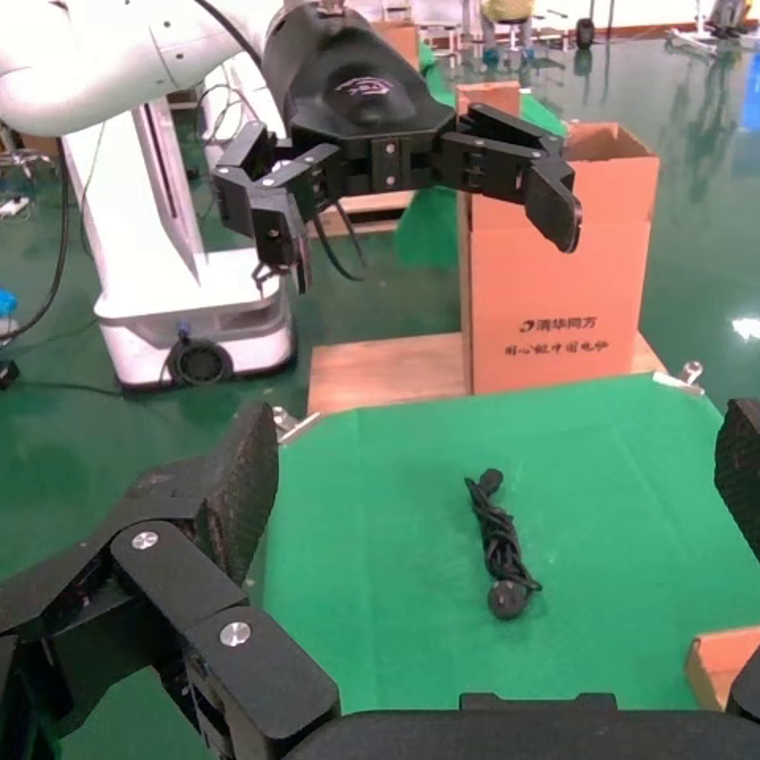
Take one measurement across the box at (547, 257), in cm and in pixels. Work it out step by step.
Real span ≈ 38.0 cm
Endpoints: (463, 261), (647, 254)
Span in pixels = √((647 − 463)² + (261 − 254)²) = 184 px
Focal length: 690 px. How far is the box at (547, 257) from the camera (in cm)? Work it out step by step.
Depth = focal length × real span / span in pixels = 690 × 38.0 / 184 = 142.5 cm
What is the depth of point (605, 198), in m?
1.342
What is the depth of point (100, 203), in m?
1.780
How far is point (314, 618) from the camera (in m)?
0.657
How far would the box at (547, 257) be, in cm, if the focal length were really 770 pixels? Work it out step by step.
Depth = focal length × real span / span in pixels = 770 × 38.0 / 184 = 159.0 cm
